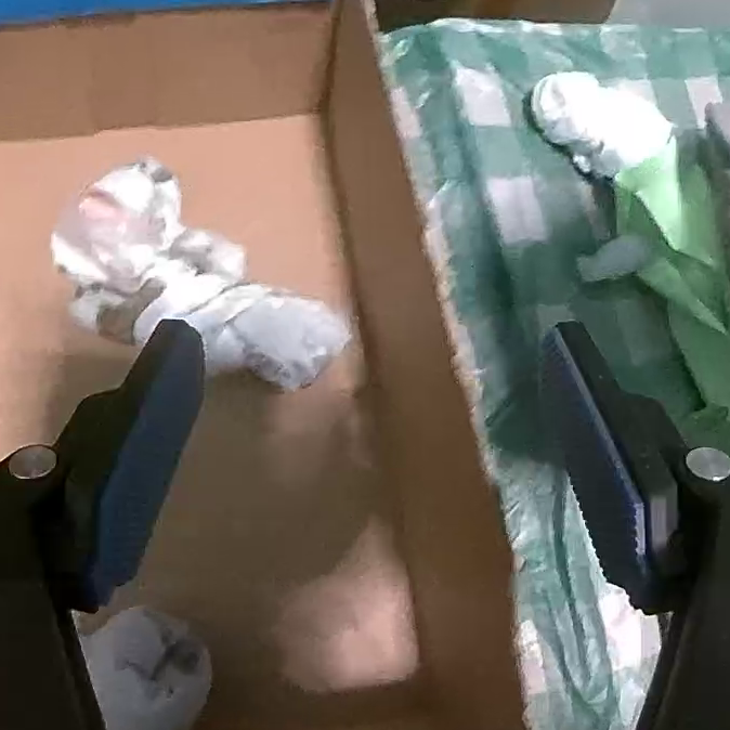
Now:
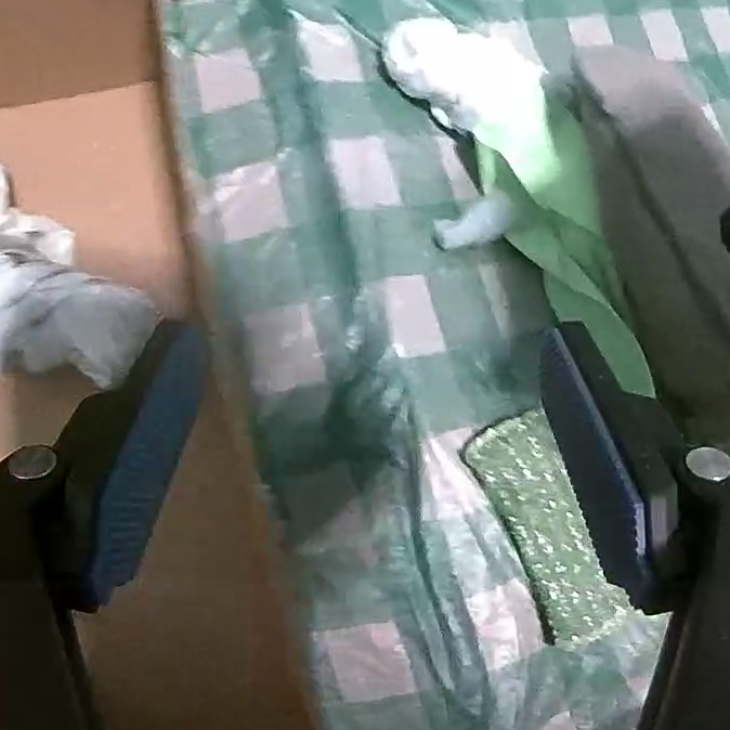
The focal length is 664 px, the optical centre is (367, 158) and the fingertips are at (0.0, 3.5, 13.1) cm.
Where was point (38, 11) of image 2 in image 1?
[225, 36]
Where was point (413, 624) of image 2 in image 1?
[549, 624]
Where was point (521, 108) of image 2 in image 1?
[656, 157]
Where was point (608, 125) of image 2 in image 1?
out of view
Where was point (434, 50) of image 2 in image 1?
[581, 100]
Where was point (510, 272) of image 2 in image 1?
[639, 305]
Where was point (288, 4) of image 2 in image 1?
[444, 52]
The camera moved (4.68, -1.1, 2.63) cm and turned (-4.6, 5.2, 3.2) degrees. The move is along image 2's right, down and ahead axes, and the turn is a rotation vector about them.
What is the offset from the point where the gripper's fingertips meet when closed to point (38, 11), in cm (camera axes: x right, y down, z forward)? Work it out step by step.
In image 1: (225, 36)
Lens distortion: too large to triangulate
Depth: about 25.6 cm
Right of the camera: about -14.1 cm
Down from the camera: about -6.3 cm
Offset = (right, down, depth) - fingertips = (-14.1, -6.3, 25.6) - (0.0, 3.5, 13.1) = (-14.1, -9.8, 12.5) cm
If I closed now, would that point be between the fingertips? no
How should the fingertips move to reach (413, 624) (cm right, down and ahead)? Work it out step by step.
In image 1: (549, 624)
Lens distortion: too large to triangulate
Depth: about 21.1 cm
Right of the camera: about 1.8 cm
Down from the camera: about 18.1 cm
Offset = (right, down, depth) - fingertips = (1.8, 18.1, 21.1) - (0.0, 3.5, 13.1) = (1.8, 14.6, 8.0) cm
If I closed now, would that point be between the fingertips? no
